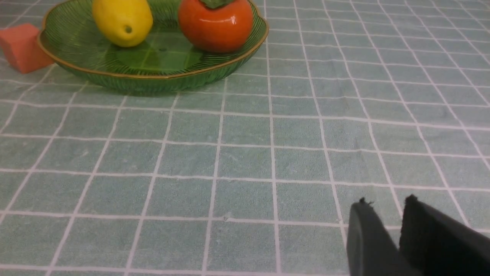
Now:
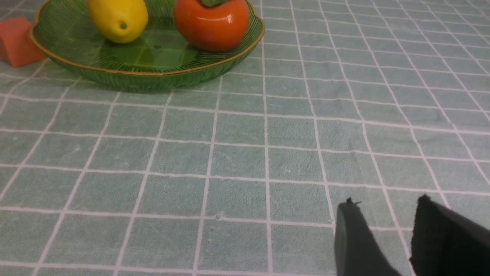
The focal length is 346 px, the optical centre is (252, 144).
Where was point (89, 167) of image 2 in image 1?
[97, 170]
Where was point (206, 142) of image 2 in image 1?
[213, 143]
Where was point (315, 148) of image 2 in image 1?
[321, 147]
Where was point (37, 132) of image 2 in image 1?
[46, 137]
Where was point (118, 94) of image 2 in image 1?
[125, 98]
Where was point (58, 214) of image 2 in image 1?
[68, 217]
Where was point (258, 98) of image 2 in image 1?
[263, 98]
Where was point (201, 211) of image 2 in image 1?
[208, 213]
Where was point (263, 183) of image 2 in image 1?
[270, 183]
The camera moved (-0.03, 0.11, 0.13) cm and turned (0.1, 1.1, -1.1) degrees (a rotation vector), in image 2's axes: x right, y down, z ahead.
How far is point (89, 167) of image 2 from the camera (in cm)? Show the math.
In image 1: (97, 170)
Lens distortion: small
With the camera's turn undone = (97, 170) rotated by (-0.1, -1.1, 1.1) degrees = (88, 168)
Shift in x = 88 − 89 = -1 px, too small to triangulate
Estimated depth ≈ 27.6 cm
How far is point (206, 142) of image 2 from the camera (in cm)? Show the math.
In image 1: (213, 143)
Lens distortion: small
With the camera's turn undone = (213, 143) rotated by (-0.1, -1.1, 1.1) degrees = (206, 143)
Shift in y = 143 − 142 = 1 px, too small to triangulate
Estimated depth ≈ 30.7 cm
